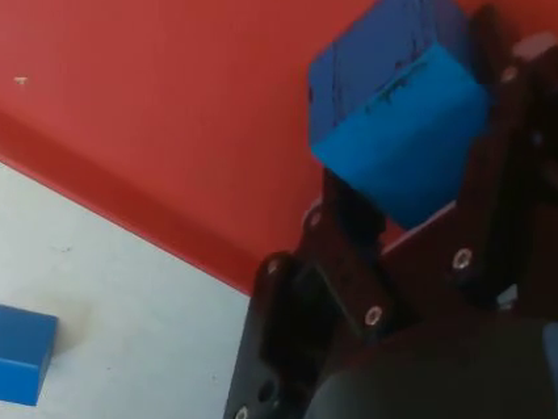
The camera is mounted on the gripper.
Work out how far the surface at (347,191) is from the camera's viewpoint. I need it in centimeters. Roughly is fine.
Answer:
23 centimeters
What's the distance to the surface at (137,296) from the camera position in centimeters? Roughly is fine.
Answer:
35 centimeters
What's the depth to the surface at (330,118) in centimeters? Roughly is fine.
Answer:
23 centimeters
